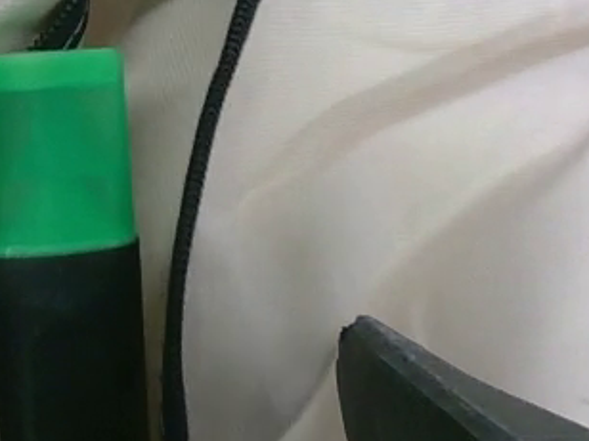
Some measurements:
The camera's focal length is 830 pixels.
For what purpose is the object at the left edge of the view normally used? It is normally used to mark or emphasise passages of text.
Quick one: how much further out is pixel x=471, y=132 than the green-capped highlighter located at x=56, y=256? 5.4 centimetres.
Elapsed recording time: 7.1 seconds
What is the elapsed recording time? The elapsed recording time is 7.1 seconds.
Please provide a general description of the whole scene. A highlighter with a green cap and a black body is partly visible at the left edge of the view. Behind it is creased, off-white fabric with a dark, cord-like trim running along it. A dark, pointed gripper finger extends into the view from the lower right.
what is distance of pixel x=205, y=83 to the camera 17.2 centimetres.
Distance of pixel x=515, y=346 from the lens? 18.0 centimetres.
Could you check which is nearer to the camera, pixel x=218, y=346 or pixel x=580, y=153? Pixel x=218, y=346.
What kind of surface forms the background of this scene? The background is a creased, off-white fabric with dark trim.
